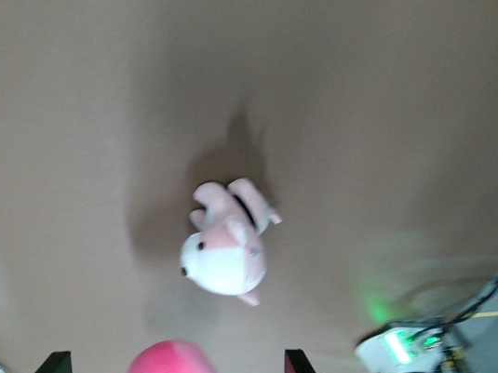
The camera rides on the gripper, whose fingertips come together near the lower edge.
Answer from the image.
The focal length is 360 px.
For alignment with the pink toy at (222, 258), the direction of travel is right.
